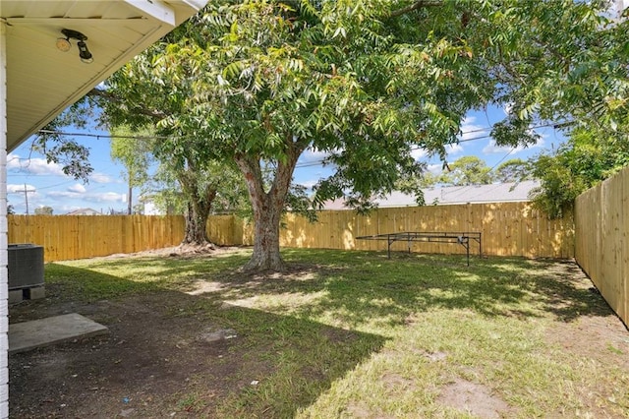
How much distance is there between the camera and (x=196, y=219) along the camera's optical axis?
13.5 meters

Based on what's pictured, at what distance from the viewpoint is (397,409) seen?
7.46ft

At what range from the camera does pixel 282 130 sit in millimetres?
4191

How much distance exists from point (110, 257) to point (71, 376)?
10.4 meters

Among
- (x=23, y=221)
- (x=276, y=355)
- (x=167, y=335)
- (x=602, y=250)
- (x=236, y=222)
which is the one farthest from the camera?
(x=236, y=222)

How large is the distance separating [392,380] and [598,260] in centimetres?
445

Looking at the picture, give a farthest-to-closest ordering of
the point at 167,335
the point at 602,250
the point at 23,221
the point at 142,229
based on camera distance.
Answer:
1. the point at 142,229
2. the point at 23,221
3. the point at 602,250
4. the point at 167,335

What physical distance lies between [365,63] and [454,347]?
3.35m

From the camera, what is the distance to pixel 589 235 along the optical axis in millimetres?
6023

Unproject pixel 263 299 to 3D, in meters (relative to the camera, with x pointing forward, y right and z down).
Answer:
(5.43, -0.79, 1.40)

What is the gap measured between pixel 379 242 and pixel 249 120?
9347 mm

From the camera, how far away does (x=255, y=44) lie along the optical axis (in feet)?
12.9

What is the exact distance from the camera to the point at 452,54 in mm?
3852

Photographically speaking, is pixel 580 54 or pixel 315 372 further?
pixel 580 54

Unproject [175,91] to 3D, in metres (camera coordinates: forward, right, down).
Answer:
(4.28, -1.71, -1.44)

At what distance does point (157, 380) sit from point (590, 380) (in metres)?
3.34

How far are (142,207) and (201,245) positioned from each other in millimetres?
15518

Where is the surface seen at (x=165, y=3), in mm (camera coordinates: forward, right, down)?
(1853, -791, -1094)

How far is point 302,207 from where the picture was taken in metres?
10.2

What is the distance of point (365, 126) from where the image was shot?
427 centimetres

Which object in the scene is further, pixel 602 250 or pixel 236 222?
pixel 236 222

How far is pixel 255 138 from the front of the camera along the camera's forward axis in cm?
406
